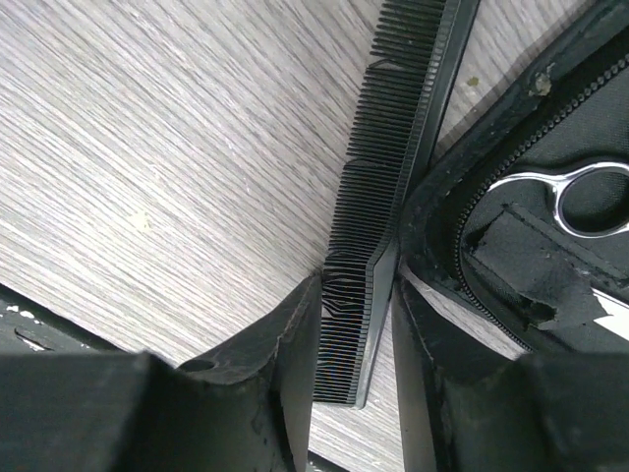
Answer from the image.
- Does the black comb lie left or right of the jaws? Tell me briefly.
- To center on the black comb, the arm must translate right.
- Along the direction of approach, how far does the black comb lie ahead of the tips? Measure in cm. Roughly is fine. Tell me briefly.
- To be level with the black comb, the gripper must still advance 2 cm.
